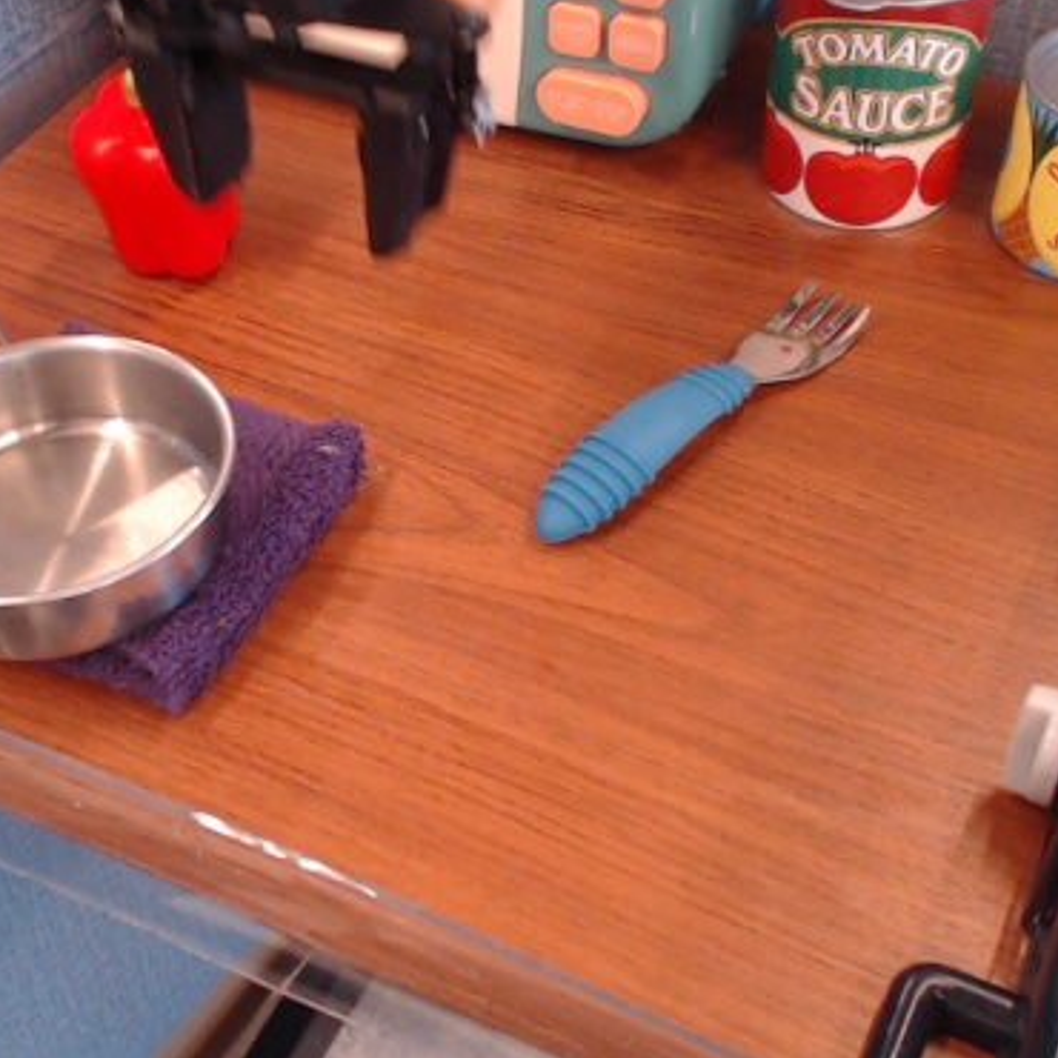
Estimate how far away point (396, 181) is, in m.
0.412
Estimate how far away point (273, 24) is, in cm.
39.8
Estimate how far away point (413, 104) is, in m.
0.397
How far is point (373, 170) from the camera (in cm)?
41.3
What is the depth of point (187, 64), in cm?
42.2
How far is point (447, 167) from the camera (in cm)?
43.4
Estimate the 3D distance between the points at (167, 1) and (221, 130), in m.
0.039
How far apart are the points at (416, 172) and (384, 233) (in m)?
0.022
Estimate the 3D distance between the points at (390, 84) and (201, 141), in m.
0.066
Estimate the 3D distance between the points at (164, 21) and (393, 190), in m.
0.070
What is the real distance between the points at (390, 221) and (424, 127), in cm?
2.8
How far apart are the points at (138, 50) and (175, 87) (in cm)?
1.2
